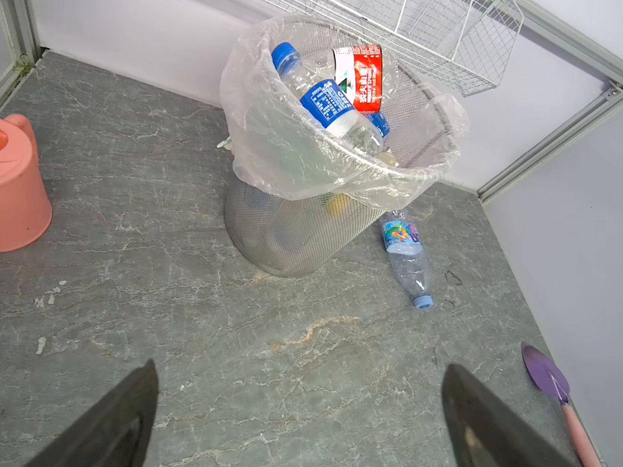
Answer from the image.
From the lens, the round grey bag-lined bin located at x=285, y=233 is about 418 millimeters away.
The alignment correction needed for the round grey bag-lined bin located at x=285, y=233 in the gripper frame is 7 millimeters left and 125 millimeters down.
